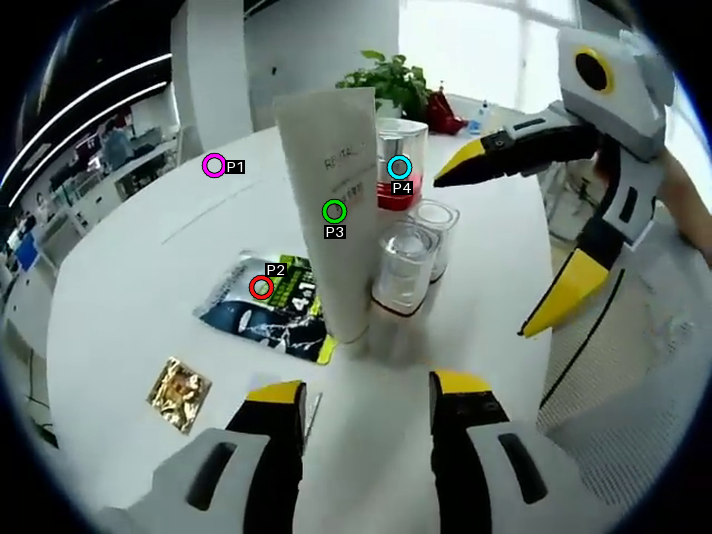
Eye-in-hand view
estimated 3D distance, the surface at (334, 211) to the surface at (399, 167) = 6 cm
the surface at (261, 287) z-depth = 24 cm
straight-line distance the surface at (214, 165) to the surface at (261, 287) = 61 cm
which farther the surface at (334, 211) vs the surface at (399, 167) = the surface at (399, 167)
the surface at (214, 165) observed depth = 59 cm
